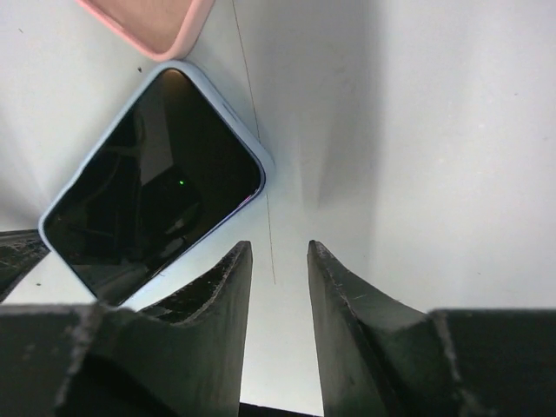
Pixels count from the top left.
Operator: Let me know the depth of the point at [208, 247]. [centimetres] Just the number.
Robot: 19.8
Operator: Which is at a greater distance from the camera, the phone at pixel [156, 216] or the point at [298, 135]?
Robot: phone at pixel [156, 216]
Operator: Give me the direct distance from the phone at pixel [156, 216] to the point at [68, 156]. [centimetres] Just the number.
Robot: 7.4
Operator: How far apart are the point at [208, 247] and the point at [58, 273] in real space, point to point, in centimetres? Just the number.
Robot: 13.2
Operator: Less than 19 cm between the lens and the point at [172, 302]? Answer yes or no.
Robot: Yes.
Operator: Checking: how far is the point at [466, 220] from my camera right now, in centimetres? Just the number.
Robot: 14.9
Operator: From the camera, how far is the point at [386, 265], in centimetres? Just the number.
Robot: 16.8
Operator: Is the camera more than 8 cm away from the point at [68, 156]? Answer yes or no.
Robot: Yes.
